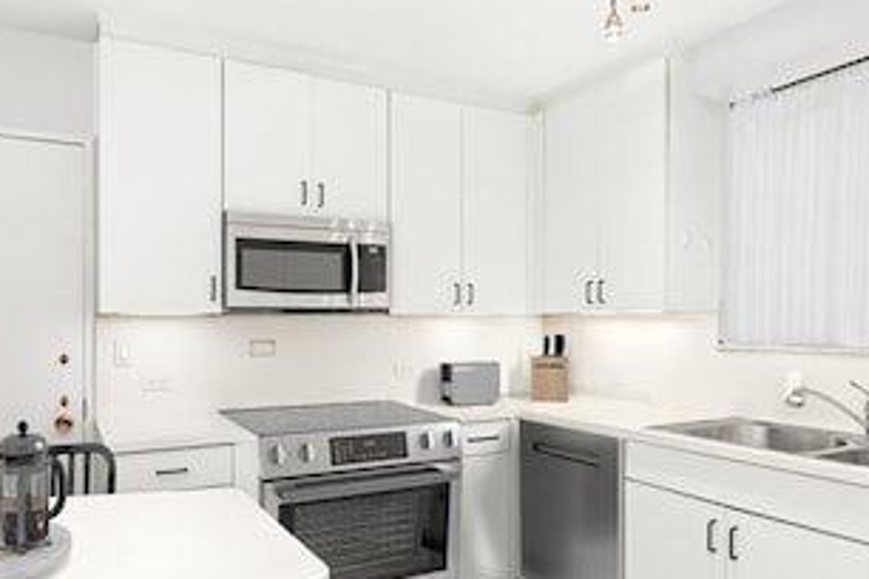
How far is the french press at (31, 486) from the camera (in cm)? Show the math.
Endpoints: (24, 421), (36, 548)
Actual size ≈ 23.0 cm
Apparent size = sqrt((36 - 24)^2 + (548 - 421)^2) = 128 px
Focal length ≈ 730 px
Distance = focal length * actual size / apparent size = 730 * 23.0 / 128 = 131.2 cm
